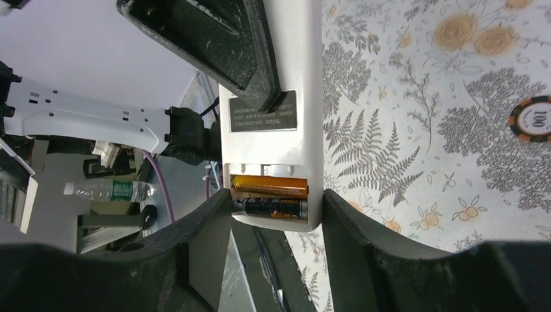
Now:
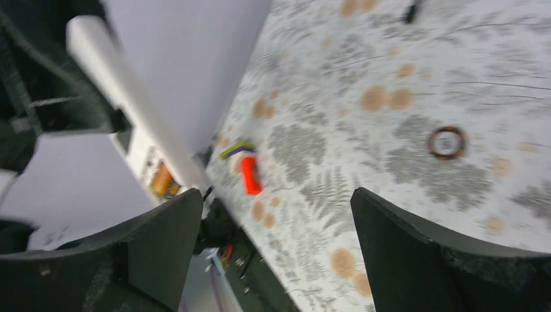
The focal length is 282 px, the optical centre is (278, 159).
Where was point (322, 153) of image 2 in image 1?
[361, 88]
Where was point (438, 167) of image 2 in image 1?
[513, 147]
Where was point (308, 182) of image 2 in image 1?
[335, 118]
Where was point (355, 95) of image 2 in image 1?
[431, 21]
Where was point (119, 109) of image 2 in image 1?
moved
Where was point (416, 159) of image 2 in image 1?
[485, 128]
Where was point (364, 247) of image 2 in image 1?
on the gripper
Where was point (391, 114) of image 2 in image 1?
[472, 60]
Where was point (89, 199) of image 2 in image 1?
[88, 77]
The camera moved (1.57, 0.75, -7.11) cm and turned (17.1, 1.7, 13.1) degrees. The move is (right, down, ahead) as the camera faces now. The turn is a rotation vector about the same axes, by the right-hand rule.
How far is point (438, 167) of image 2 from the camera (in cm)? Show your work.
In image 1: (513, 147)
Lens distortion: small
With the camera's turn undone = (513, 147) rotated by (-17.1, -1.7, -13.1) degrees = (501, 179)
Parallax in x = 501 - 438 = 63 px
Pixels from centre = 501 - 278 = 223 px
Depth = (focal length * move right - pixels from centre * move ahead) / parallax = (282 * 1.57 - 223 * (-7.11)) / 63 = (442.74 - (-1585.53)) / 63 = 2028.27 / 63 = 32.2 cm
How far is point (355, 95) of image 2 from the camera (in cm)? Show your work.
In image 1: (431, 21)
Lens distortion: small
With the camera's turn undone = (431, 21) rotated by (-17.1, -1.7, -13.1) degrees = (383, 89)
Parallax in x = 383 - 355 = 28 px
Pixels from centre = 383 - 278 = 105 px
Depth = (focal length * move right - pixels from centre * move ahead) / parallax = (282 * 1.57 - 105 * (-7.11)) / 28 = (442.74 - (-746.55)) / 28 = 1189.29 / 28 = 42.5 cm
